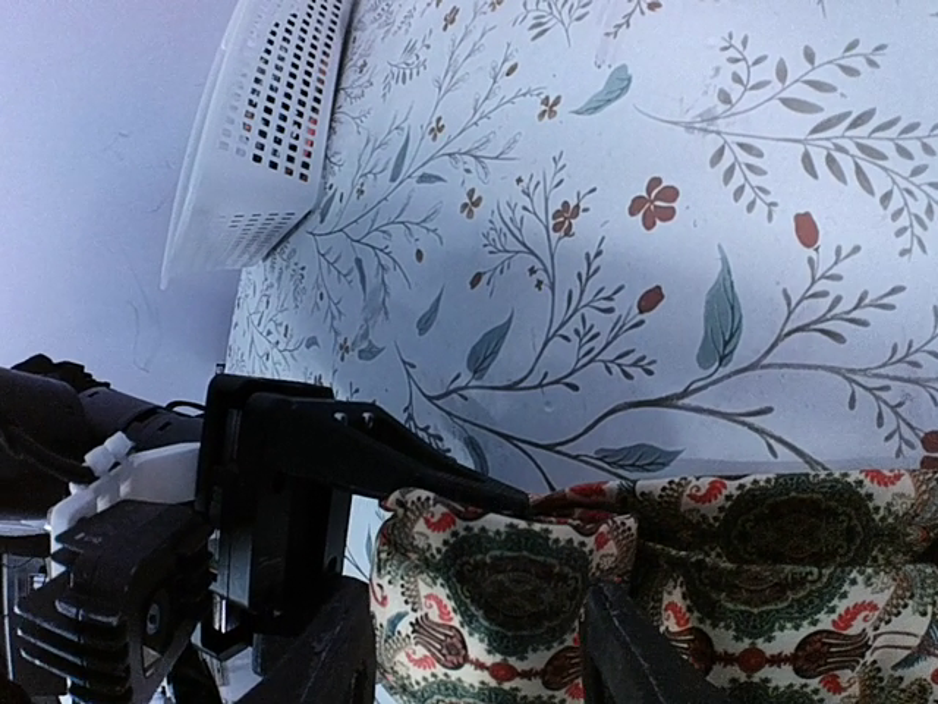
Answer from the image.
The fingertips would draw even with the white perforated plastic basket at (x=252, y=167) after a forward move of 274 mm.
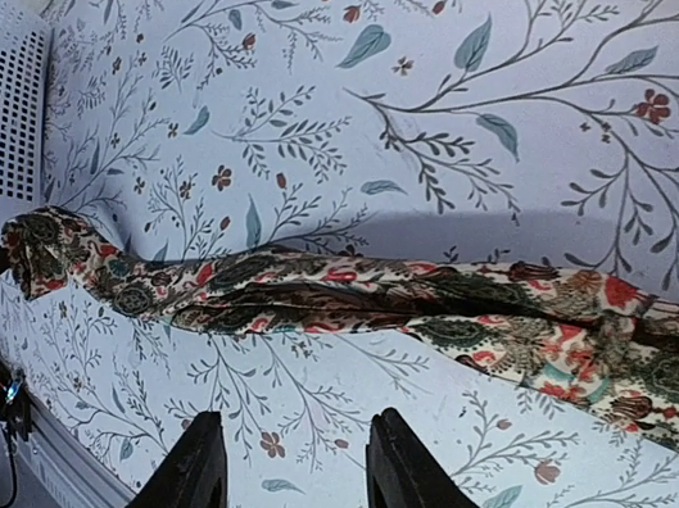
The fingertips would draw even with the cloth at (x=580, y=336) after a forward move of 38 mm.
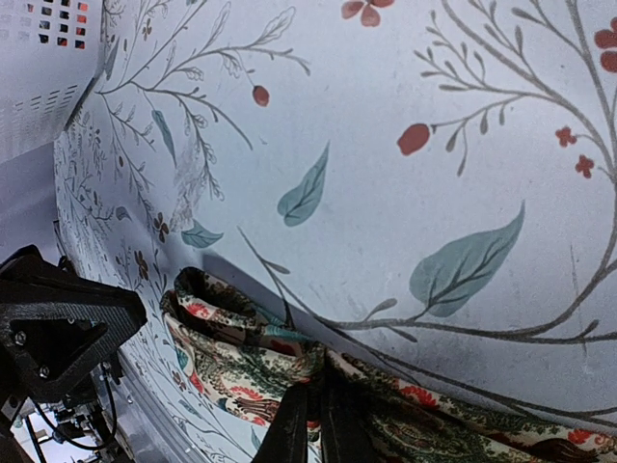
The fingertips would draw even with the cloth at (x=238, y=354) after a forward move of 6 mm.
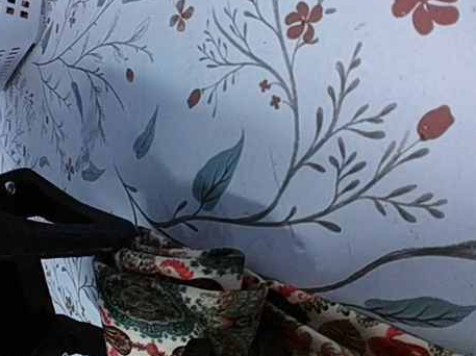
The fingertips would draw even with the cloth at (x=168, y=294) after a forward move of 8 mm.
